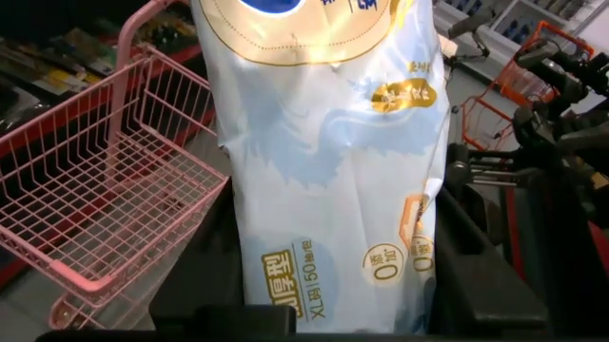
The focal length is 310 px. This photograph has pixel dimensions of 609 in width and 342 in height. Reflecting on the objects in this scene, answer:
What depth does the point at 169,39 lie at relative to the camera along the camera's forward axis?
119.8 centimetres

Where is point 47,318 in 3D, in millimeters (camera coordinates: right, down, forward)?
(-776, 462, 975)

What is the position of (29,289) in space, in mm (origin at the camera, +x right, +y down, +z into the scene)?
(-852, 381, 1002)

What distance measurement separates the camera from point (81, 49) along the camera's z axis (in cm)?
101.0

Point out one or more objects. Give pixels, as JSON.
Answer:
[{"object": "soft white-and-pale-blue plastic pack", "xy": [327, 171]}]

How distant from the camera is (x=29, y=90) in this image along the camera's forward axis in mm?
843

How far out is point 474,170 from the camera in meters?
1.592

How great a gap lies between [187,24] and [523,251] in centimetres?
236.3

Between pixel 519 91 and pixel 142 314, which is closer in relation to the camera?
pixel 142 314

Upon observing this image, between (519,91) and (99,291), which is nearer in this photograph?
(99,291)

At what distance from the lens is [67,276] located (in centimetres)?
43.6

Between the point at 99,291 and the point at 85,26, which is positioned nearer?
the point at 99,291

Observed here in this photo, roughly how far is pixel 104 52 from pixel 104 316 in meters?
0.856

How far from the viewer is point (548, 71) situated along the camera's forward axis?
152.2 centimetres

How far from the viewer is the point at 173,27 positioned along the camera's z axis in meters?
1.244

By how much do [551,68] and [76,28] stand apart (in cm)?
204.2

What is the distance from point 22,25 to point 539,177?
209.2 centimetres

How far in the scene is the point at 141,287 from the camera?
1.100m
